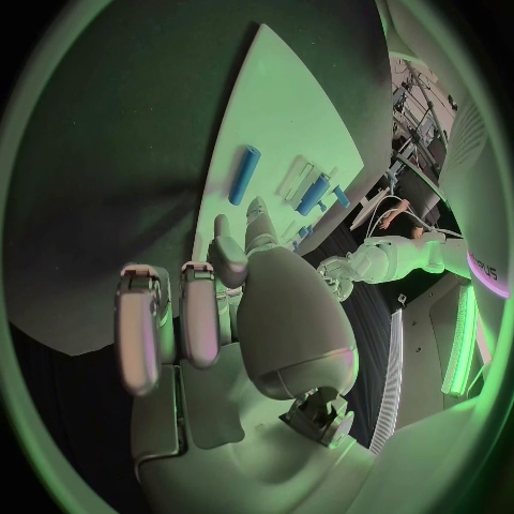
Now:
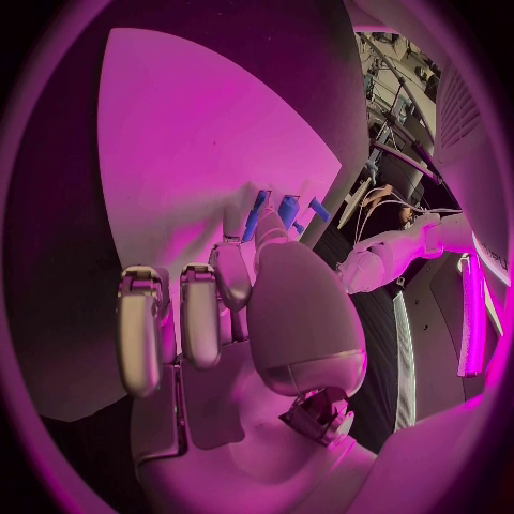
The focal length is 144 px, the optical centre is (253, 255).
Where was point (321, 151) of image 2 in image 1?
[350, 147]
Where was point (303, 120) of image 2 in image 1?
[342, 120]
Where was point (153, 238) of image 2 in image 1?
[234, 168]
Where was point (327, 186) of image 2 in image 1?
[349, 179]
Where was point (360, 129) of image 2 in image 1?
[384, 136]
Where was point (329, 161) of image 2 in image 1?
[354, 158]
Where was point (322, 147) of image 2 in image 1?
[351, 144]
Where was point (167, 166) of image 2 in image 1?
[262, 122]
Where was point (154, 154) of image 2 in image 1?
[258, 111]
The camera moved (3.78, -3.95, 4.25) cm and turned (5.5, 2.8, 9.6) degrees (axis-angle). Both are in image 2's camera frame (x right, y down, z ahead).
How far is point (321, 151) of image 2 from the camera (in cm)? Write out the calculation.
In image 1: (350, 147)
Lens distortion: too large to triangulate
Depth ≈ 18.4 cm
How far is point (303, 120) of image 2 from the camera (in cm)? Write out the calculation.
In image 1: (342, 120)
Lens distortion: too large to triangulate
Depth ≈ 12.1 cm
